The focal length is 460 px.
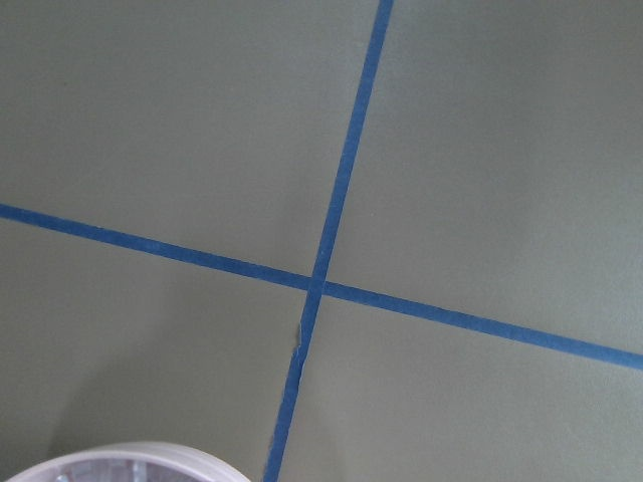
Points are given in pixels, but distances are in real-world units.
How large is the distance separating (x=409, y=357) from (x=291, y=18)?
261mm

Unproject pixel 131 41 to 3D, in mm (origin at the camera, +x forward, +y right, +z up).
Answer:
(349, -144, 149)

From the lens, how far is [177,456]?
0.235 meters

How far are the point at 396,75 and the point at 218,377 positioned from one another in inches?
9.83

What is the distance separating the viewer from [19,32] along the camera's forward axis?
354mm

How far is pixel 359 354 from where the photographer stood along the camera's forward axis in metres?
0.321

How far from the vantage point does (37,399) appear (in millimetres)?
327

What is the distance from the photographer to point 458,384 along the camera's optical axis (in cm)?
31.7

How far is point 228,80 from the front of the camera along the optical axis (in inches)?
13.51

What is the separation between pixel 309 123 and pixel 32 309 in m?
0.241

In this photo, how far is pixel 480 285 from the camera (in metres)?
0.322

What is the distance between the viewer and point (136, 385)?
32.5 cm

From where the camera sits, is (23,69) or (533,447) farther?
(23,69)

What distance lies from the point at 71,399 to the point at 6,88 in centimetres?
23.6

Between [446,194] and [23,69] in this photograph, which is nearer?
[446,194]

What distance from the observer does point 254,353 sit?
324 millimetres

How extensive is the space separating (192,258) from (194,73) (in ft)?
0.451

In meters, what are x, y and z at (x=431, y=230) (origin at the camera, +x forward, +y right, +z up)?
(0.327, 0.076, 0.006)

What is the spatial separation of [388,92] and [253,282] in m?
0.168

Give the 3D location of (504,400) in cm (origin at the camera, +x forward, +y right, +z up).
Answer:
(31.5, 12.3, -10.9)

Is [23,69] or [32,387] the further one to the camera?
[23,69]
